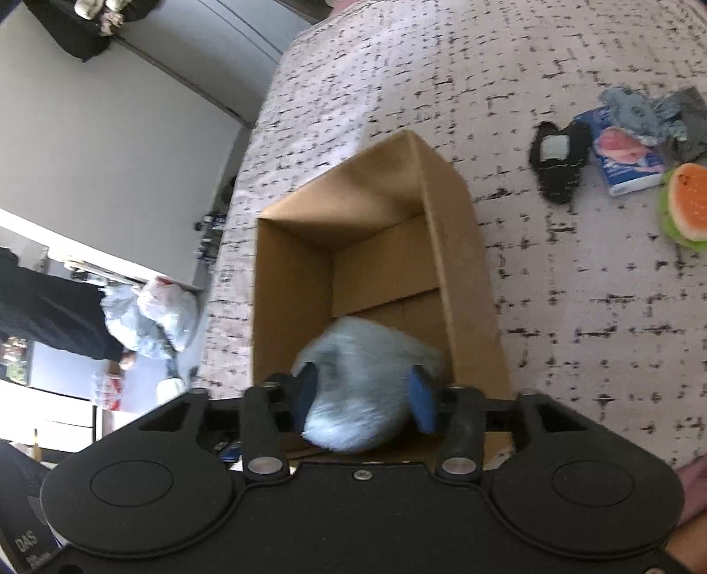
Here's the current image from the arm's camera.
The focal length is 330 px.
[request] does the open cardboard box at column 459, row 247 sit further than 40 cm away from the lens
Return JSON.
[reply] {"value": false}
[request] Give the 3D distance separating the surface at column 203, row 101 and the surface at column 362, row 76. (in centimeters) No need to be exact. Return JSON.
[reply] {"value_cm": 140}
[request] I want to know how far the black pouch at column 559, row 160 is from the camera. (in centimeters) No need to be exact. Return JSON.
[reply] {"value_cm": 19}
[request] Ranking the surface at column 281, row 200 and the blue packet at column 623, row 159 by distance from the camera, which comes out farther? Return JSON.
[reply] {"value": "surface at column 281, row 200"}
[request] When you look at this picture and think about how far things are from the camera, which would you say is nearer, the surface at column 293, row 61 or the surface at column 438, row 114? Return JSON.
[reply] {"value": "surface at column 438, row 114"}
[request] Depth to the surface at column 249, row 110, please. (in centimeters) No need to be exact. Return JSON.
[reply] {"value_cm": 146}
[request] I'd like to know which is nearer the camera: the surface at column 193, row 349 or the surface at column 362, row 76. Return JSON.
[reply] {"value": "surface at column 362, row 76"}
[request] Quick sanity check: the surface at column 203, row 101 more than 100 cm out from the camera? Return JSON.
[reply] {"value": true}
